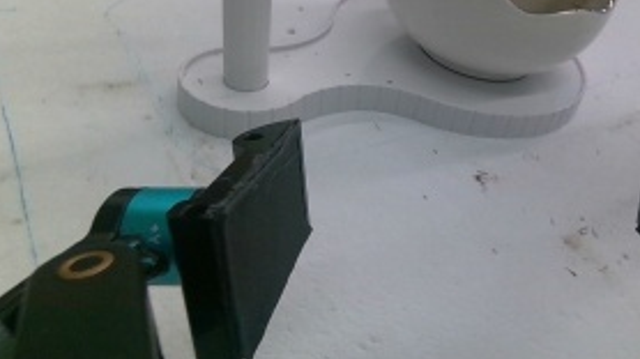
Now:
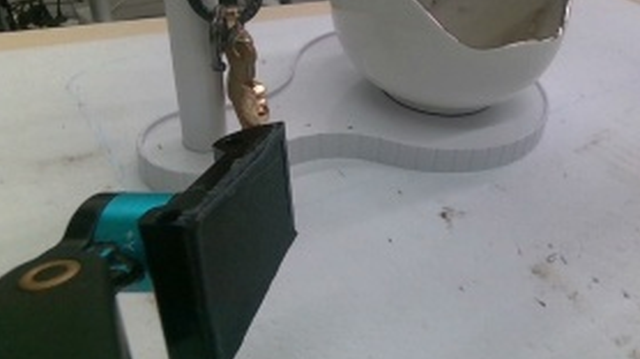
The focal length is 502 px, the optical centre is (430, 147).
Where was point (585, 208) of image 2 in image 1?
[617, 186]
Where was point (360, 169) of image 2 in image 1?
[396, 124]
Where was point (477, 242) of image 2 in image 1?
[511, 208]
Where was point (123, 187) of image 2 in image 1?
[162, 118]
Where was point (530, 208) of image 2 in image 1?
[563, 180]
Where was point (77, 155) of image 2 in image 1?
[116, 82]
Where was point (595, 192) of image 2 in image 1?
[627, 171]
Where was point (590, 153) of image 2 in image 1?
[623, 132]
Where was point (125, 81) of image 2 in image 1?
[163, 15]
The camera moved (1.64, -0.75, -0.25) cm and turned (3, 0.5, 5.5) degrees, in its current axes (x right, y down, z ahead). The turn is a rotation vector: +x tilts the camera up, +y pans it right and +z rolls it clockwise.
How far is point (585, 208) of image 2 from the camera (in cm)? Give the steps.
Same point in image 1: (617, 186)
Lens distortion: small
Corrected for the turn = (617, 186) rotated by (-3, -0.5, -5.5) degrees = (617, 194)
Disparity in x = 617 - 585 = 32 px
Pixels from centre = 617 - 430 = 187 px
Depth = (focal length * move right - pixels from centre * move ahead) / disparity = (502 * 1.64 - 187 * (-0.25)) / 32 = (823.28 - (-46.75)) / 32 = 870.03 / 32 = 27.2 cm
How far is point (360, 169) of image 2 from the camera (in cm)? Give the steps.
Same point in image 1: (396, 124)
Lens distortion: small
Corrected for the turn = (396, 124) rotated by (-3, -0.5, -5.5) degrees = (391, 154)
Disparity in x = 391 - 360 = 31 px
Pixels from centre = 391 - 430 = -39 px
Depth = (focal length * move right - pixels from centre * move ahead) / disparity = (502 * 1.64 - (-39) * (-0.25)) / 31 = (823.28 - 9.75) / 31 = 813.53 / 31 = 26.2 cm
